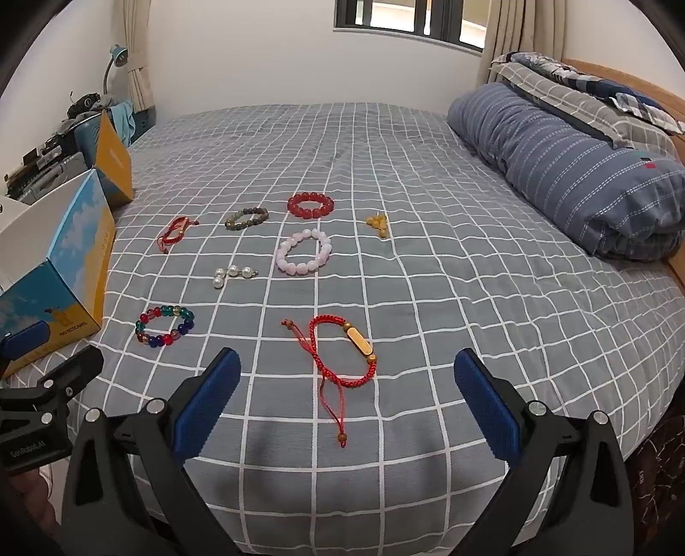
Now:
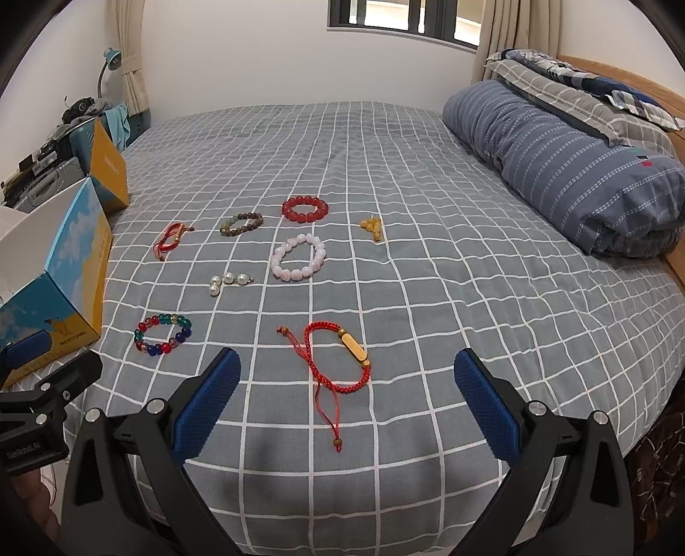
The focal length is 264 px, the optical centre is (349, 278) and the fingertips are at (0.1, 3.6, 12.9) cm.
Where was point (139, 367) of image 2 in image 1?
[139, 358]
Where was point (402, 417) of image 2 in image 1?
[408, 413]
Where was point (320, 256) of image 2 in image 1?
[326, 251]
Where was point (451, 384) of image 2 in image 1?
[453, 382]
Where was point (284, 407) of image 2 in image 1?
[288, 401]
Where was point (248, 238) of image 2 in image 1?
[253, 233]
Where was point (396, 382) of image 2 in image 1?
[402, 377]
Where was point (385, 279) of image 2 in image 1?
[390, 274]
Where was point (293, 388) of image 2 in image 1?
[298, 382]
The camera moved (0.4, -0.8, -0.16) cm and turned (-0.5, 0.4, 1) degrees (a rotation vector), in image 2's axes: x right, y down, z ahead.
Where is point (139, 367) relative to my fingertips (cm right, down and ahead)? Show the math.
In image 1: (139, 358)
Lens distortion: too large to triangulate
Depth ≈ 18.2 cm
Right of the camera ≈ -20.2 cm
Down from the camera ≈ 8.6 cm
Offset = (right, down, depth) - fingertips = (-20.2, 8.6, 18.2) - (0.1, 3.6, 12.9) = (-20.3, 5.0, 5.3) cm
Would the fingertips close on that exact spot? no
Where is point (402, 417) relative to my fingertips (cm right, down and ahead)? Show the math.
In image 1: (408, 413)
Lens distortion: too large to triangulate
Depth ≈ 18.1 cm
Right of the camera ≈ 4.1 cm
Down from the camera ≈ 10.8 cm
Offset = (right, down, depth) - fingertips = (4.1, 10.8, 18.1) - (0.1, 3.6, 12.9) = (4.0, 7.2, 5.2) cm
Would the fingertips close on that exact spot? no
